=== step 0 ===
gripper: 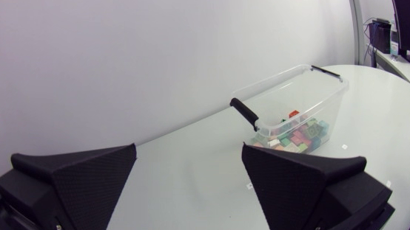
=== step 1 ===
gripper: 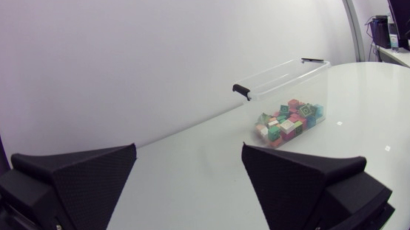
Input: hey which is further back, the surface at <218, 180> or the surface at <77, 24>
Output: the surface at <77, 24>
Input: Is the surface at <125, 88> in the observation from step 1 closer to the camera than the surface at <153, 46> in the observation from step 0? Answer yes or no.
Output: no
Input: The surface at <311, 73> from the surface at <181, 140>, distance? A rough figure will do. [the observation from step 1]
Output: 54 cm
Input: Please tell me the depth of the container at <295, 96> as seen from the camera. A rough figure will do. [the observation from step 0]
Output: 46 cm
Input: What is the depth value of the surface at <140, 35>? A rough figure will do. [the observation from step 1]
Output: 62 cm
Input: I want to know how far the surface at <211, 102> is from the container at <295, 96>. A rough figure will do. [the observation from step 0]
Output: 34 cm
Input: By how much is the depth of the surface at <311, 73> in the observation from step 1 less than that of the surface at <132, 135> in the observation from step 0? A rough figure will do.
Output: 28 cm
